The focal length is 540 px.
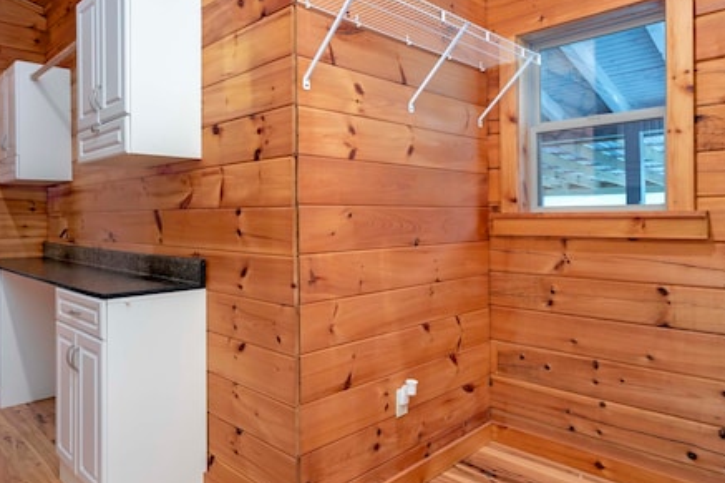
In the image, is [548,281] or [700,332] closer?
[700,332]

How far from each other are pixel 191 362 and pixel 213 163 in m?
0.80

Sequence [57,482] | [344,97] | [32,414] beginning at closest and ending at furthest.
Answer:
[344,97], [57,482], [32,414]

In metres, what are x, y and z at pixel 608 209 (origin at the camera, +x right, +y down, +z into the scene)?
(1.08, -0.14, 2.37)

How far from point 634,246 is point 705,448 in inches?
31.5

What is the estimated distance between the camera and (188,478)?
86.0 inches

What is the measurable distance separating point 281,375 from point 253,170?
726 mm

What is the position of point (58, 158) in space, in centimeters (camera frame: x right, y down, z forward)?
(-189, -52, 334)

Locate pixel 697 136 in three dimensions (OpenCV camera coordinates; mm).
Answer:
(1284, -403, 2040)

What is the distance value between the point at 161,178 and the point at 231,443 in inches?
47.4

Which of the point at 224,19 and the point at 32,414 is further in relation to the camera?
the point at 32,414

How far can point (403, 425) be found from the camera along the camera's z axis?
7.29ft

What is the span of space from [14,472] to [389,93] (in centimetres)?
230

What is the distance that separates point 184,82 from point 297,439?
55.7 inches

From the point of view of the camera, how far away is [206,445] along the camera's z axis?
2228 mm

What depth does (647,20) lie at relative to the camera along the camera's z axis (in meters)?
2.24

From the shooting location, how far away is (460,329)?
252 cm

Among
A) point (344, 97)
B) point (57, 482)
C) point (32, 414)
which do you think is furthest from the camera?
point (32, 414)

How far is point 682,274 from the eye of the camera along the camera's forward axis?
211 centimetres

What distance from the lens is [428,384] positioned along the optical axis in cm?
234

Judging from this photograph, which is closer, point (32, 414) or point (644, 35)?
point (644, 35)

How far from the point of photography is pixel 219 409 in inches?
84.9

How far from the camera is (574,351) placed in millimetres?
2435
